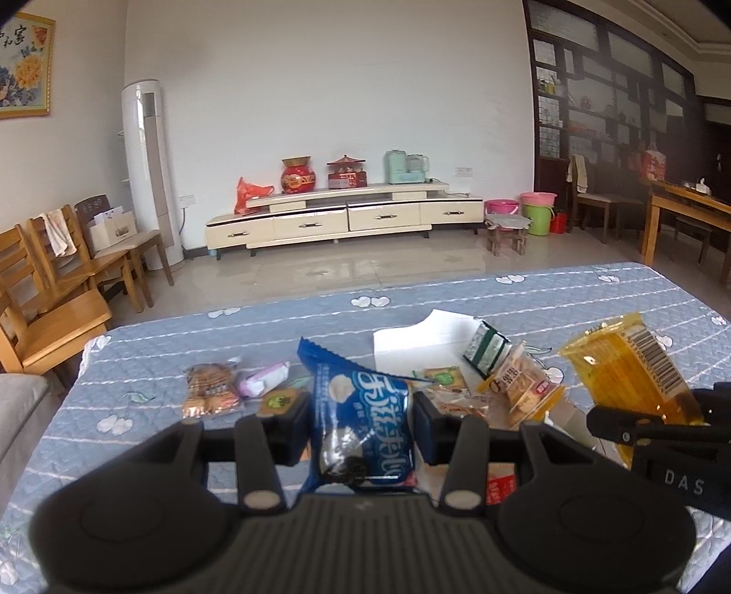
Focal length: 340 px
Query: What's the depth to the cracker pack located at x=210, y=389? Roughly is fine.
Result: 0.35 metres
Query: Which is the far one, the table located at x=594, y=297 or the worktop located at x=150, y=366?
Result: the table
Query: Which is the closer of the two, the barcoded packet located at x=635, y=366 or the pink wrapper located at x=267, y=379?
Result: the barcoded packet
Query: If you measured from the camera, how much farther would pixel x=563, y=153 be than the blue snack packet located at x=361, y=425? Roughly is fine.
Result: 2.40 metres
